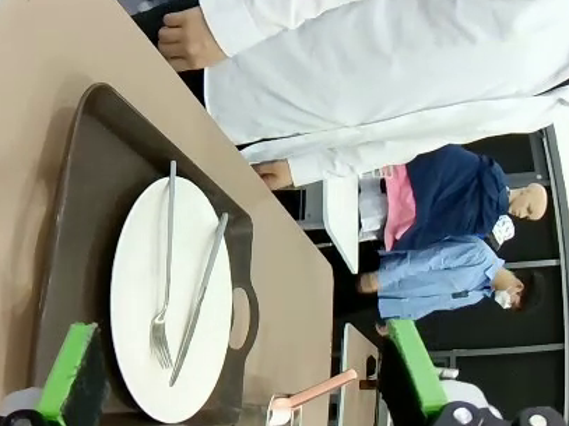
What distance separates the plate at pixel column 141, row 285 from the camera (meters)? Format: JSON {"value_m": 0.461}
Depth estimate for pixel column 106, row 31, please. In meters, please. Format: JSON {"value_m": 0.442}
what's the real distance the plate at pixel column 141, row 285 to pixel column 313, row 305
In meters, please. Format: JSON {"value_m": 0.716}
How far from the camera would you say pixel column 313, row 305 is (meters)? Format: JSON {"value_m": 1.134}
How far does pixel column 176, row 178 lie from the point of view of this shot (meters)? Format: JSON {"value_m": 0.516}
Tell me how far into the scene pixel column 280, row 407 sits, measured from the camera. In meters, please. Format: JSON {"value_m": 0.716}
